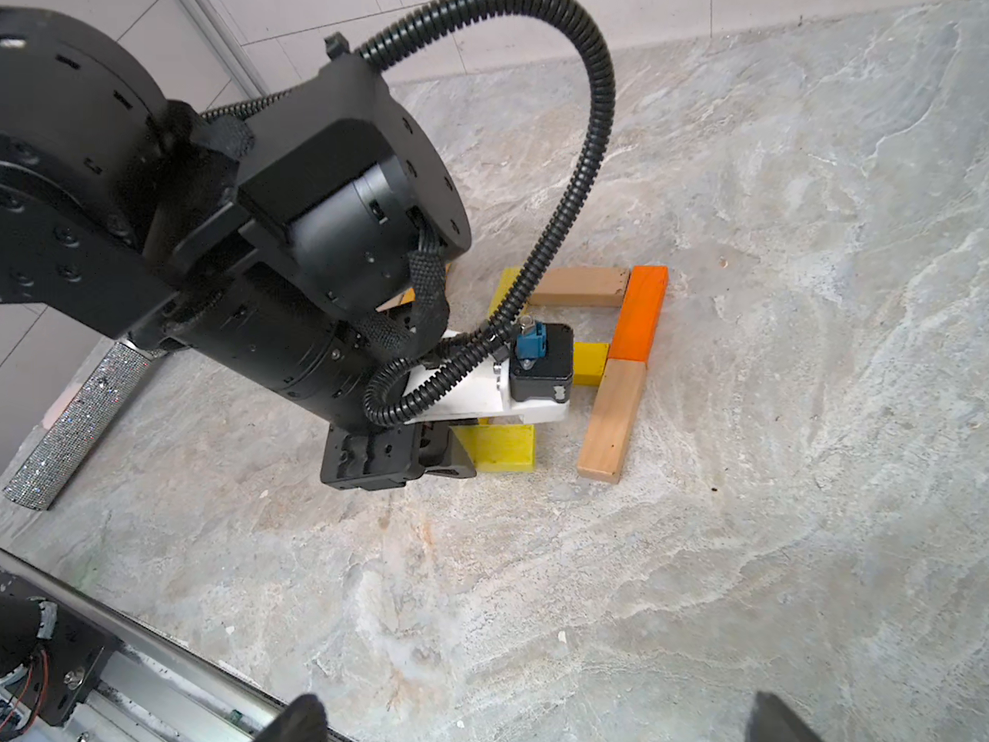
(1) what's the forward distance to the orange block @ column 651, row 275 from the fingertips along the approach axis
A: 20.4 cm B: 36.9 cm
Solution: B
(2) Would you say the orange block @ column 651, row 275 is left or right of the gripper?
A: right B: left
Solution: A
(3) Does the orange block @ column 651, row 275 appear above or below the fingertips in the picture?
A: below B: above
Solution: B
